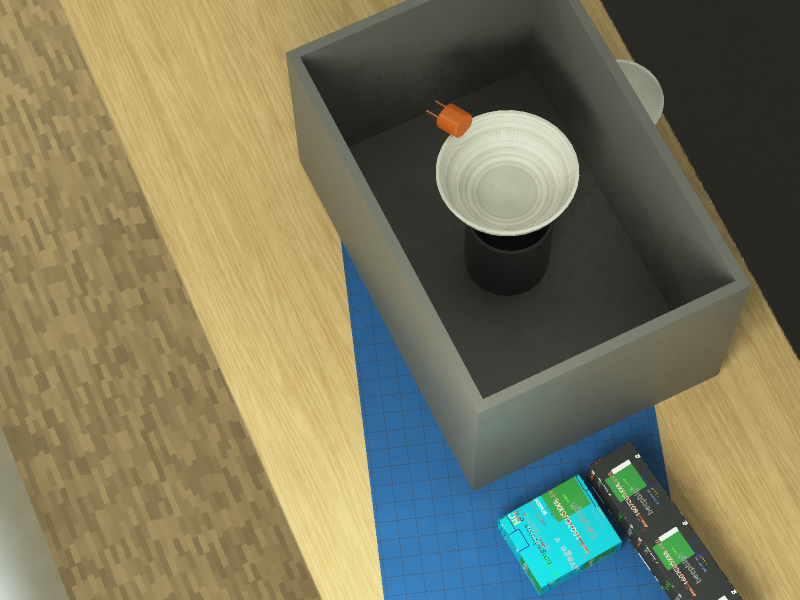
I'd like the distance from the camera to the plug seen at <452, 119>. A rough figure will do.
Around 1.9m.
From the camera, how far is the bowl seen at <508, 173>? A rough figure will do.
Around 2.0m.
Which of the surface at <31, 397> and the box seen at <559, 534> is at the greater distance from the camera?
The surface at <31, 397>.
Determine whether the surface at <630, 101> is positioned at a distance of less than 0.8m from the camera. Write 1 for yes and 0 for no.
0
How far does the bowl seen at <508, 173> sit from the surface at <31, 397>? A rough figure will do.
Around 1.2m.
